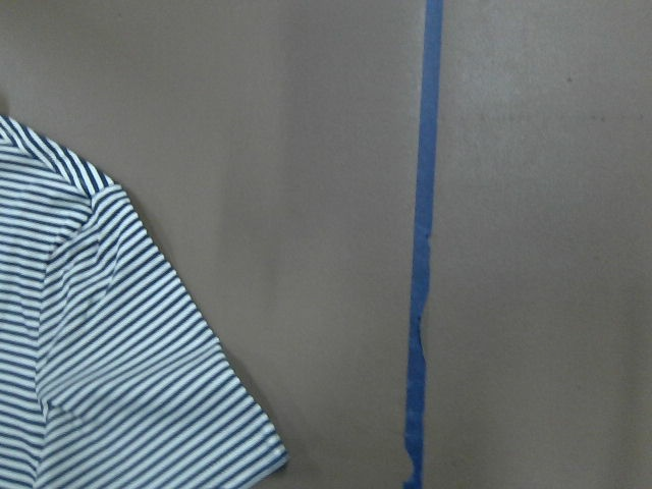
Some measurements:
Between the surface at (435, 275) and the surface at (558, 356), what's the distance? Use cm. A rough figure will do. Approx. 7 cm
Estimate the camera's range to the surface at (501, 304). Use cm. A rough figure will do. Approx. 25 cm
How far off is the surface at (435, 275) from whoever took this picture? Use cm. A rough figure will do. Approx. 26 cm
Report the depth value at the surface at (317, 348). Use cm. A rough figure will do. Approx. 27 cm
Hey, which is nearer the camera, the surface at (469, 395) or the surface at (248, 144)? The surface at (469, 395)
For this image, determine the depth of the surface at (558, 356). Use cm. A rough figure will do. Approx. 24 cm
